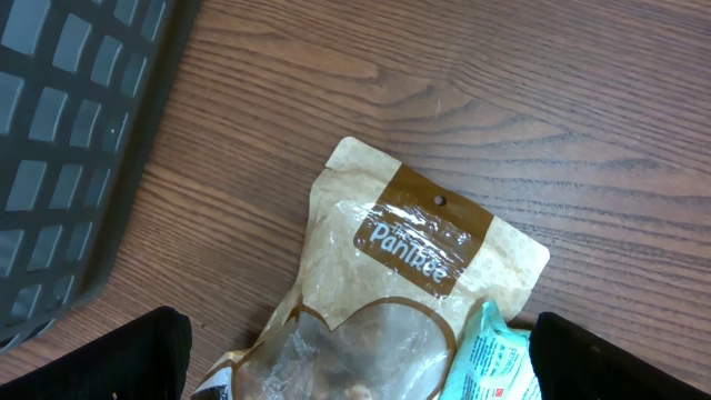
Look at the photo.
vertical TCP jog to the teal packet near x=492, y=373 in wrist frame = 10.7 cm down
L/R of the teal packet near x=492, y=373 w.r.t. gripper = Right
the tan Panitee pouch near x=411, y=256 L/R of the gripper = Right
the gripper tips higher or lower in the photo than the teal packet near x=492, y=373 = Higher
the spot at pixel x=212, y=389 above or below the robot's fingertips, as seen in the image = Below
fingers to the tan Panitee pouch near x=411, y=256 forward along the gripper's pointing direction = 11.4 cm
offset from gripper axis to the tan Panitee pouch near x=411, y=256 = 3.4 cm right / 5.7 cm down
